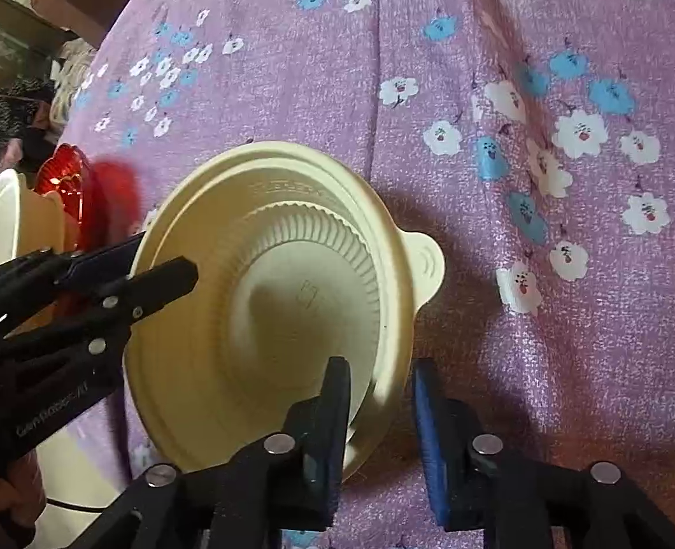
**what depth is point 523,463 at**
6.8 centimeters or so.

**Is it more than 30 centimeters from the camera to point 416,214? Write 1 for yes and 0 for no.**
0

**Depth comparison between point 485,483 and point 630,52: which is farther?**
Point 630,52.

